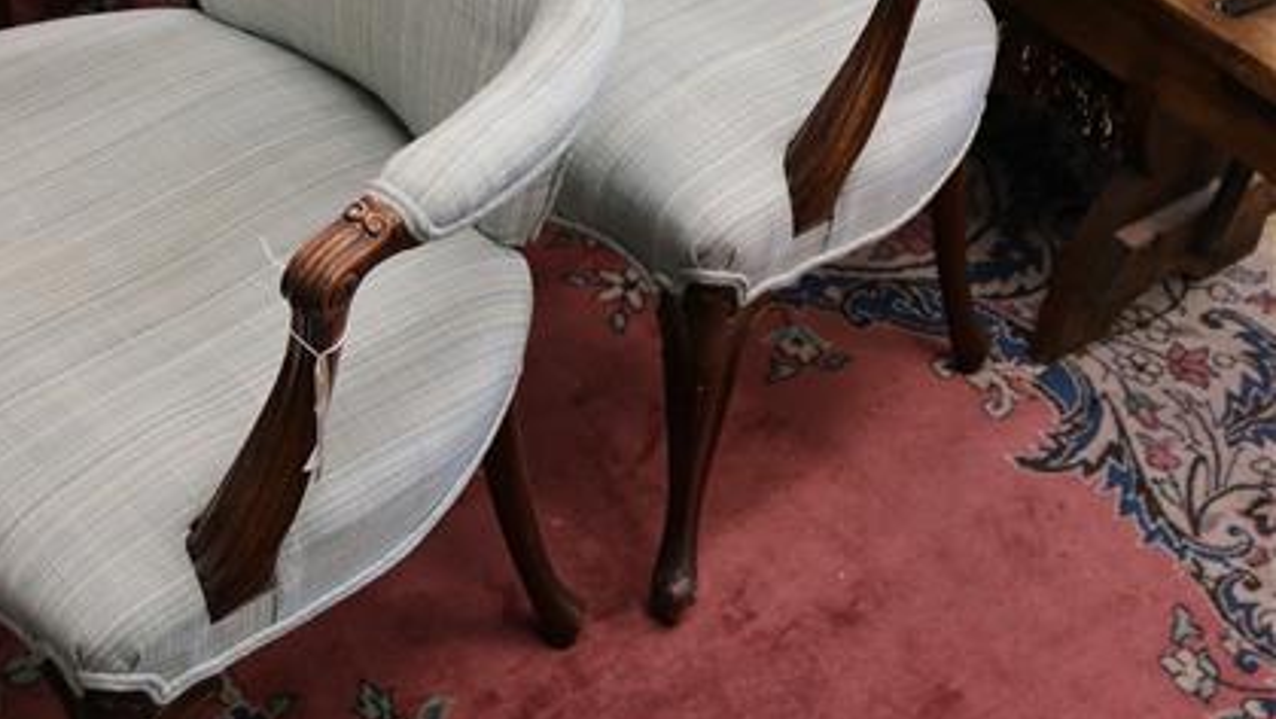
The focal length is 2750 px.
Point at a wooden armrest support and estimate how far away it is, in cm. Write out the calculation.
Pixel: (290, 409)
Endpoints: (211, 616), (370, 196)
Size in the image = √((370 − 211)² + (616 − 196)²) = 449 px
Actual size ≈ 29.7 cm
Distance = focal length × actual size / size in the image = 2750 × 29.7 / 449 = 181.9 cm
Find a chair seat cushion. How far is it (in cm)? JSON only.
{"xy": [92, 327], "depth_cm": 198.4}
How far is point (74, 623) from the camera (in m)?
1.845
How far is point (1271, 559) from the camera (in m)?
2.519
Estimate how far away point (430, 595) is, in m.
2.438
